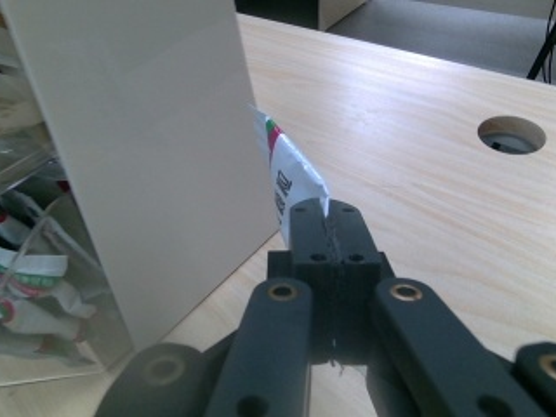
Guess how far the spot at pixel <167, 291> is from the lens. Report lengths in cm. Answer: About 21.6 cm
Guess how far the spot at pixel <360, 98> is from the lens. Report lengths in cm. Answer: About 36.5 cm
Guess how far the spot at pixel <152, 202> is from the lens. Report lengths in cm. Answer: About 17.9 cm
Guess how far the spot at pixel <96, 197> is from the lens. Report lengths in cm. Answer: About 15.7 cm
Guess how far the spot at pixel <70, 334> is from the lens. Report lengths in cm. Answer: About 19.9 cm
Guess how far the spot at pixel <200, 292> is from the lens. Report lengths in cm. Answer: About 23.9 cm
